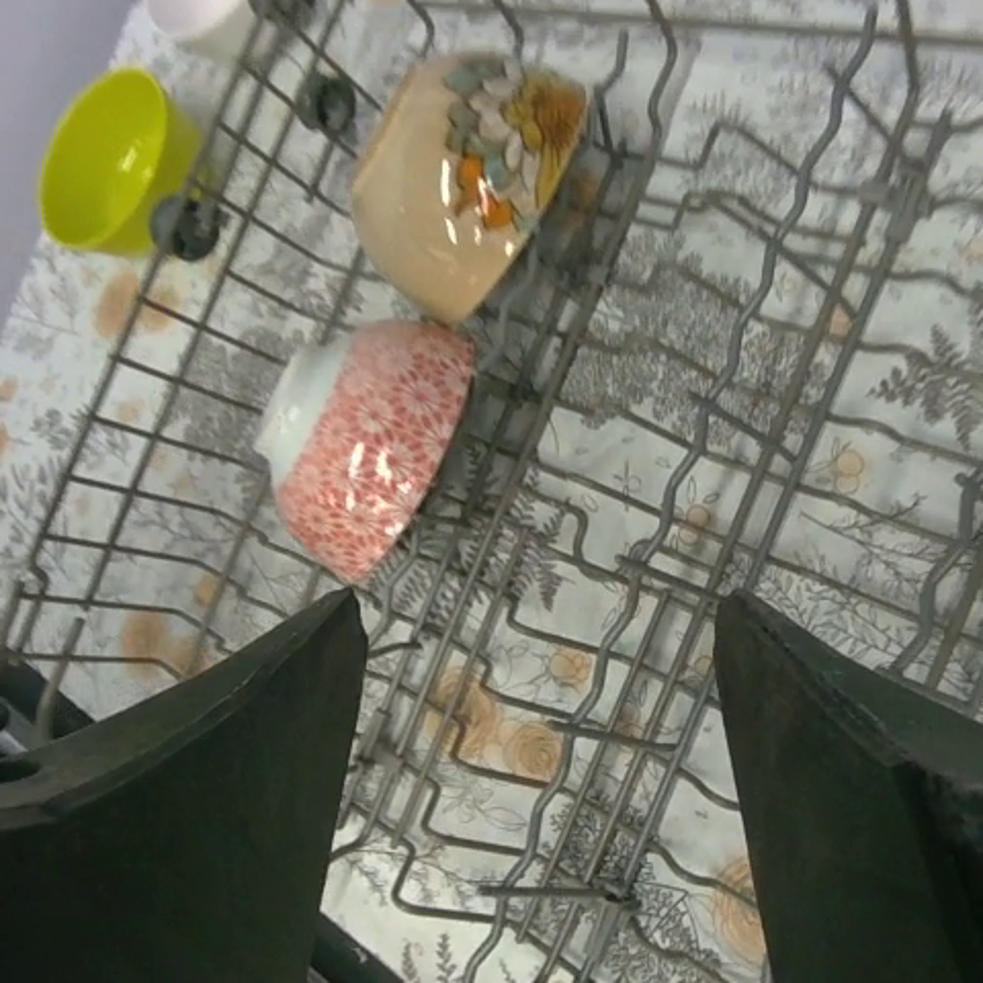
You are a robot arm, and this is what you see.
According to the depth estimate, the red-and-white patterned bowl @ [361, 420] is 32.2 centimetres from the camera.
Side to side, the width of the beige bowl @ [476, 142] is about 6.9 centimetres.
